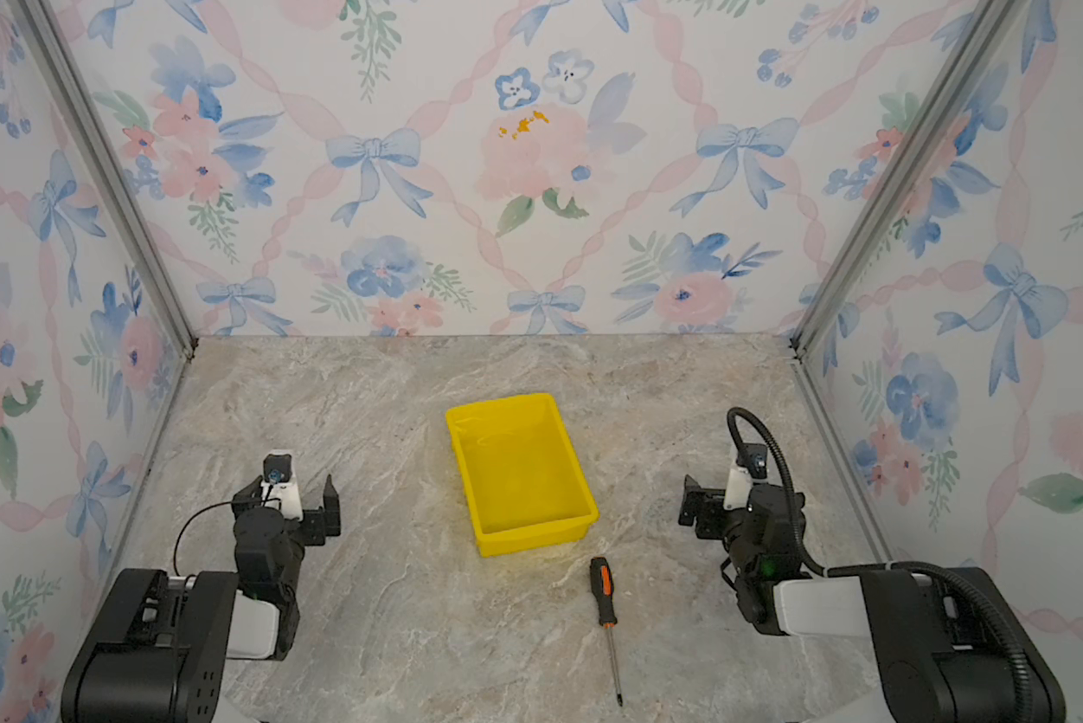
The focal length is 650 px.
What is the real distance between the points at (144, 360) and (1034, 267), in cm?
129.8
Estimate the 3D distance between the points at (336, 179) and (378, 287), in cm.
21.9
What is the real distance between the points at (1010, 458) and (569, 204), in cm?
68.3
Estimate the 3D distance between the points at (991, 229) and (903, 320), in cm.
20.7
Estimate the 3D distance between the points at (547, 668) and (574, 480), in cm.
26.7
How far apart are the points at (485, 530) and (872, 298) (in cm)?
75.6
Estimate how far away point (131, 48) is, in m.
0.856
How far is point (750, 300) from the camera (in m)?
1.191
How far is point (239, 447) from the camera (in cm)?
107.5
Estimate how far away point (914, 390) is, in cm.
97.2
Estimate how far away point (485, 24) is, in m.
0.845
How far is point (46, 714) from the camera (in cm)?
86.0
